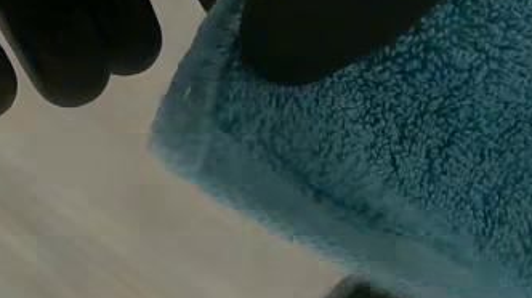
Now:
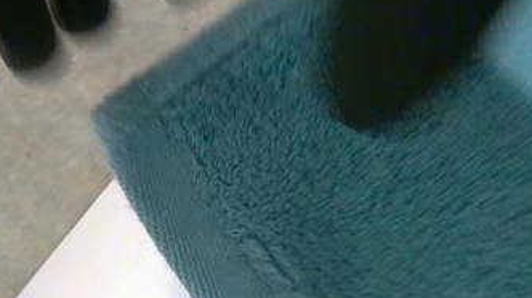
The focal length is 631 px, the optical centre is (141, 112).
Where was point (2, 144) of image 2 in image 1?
[247, 253]
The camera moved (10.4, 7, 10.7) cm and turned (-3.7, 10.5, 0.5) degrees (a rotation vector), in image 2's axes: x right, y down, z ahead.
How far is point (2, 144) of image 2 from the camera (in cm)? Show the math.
In image 1: (247, 253)
Lens distortion: small
With the camera's turn undone = (247, 253) rotated by (3.7, -10.5, -0.5) degrees = (131, 209)
Shift in x = 131 - 2 = 129 px
Pixels from centre = 131 - 141 = -10 px
Depth = (focal length × move right - pixels from centre × move ahead) / shift = (631 × 10.4 - (-10) × 10.7) / 129 = (6562.4 - (-107)) / 129 = 6669.4 / 129 = 51.7 cm
